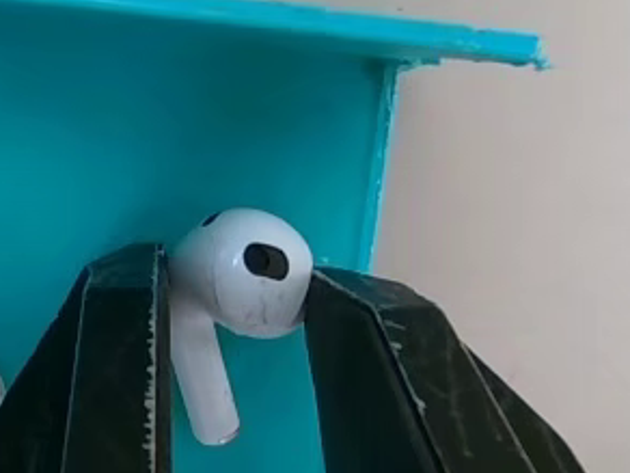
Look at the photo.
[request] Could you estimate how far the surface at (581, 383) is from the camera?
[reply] Roughly 0.133 metres from the viewpoint.
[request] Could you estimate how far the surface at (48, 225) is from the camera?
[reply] Roughly 0.101 metres from the viewpoint.
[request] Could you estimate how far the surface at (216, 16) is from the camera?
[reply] Roughly 0.063 metres from the viewpoint.
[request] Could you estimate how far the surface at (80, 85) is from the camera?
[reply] Roughly 0.099 metres from the viewpoint.
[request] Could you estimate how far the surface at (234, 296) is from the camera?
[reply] Roughly 0.094 metres from the viewpoint.
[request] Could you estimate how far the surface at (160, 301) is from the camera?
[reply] Roughly 0.083 metres from the viewpoint.
